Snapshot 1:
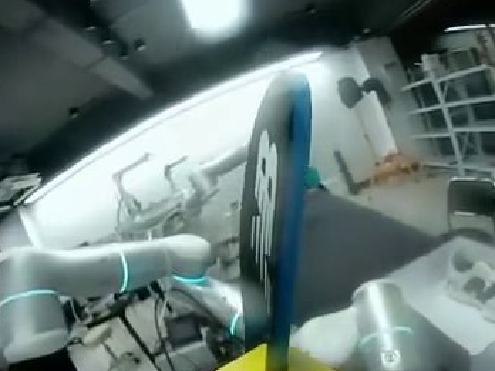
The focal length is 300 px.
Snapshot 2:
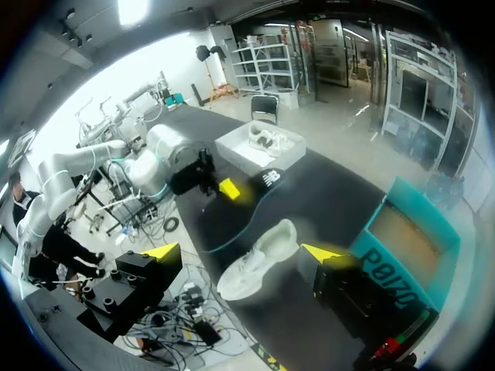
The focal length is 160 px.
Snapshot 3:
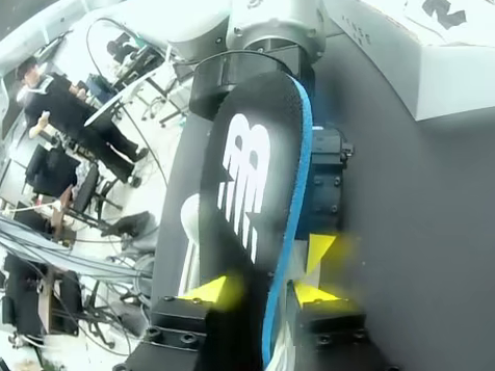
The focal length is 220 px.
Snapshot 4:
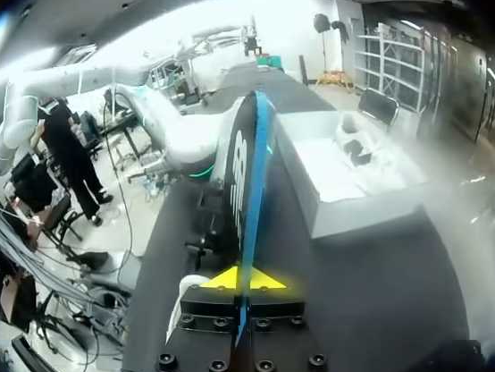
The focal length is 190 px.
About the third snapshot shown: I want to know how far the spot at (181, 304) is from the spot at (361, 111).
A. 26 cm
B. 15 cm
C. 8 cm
A.
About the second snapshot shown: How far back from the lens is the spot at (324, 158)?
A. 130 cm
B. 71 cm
B.
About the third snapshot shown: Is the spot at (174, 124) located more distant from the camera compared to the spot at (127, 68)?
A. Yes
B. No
A.
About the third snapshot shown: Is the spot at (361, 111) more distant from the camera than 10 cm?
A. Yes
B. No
A.
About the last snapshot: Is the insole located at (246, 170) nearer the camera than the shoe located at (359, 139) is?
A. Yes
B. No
A.
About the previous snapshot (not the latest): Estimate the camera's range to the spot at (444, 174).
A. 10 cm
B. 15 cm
B.
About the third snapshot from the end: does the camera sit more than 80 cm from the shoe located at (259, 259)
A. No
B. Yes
A.
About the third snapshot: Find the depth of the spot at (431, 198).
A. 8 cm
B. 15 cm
B.
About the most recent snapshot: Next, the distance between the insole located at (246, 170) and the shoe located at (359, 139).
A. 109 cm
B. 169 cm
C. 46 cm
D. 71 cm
C.
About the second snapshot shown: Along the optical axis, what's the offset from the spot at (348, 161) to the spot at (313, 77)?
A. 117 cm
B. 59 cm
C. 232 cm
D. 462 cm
A.
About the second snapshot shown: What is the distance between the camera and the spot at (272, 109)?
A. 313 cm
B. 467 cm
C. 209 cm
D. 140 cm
D.
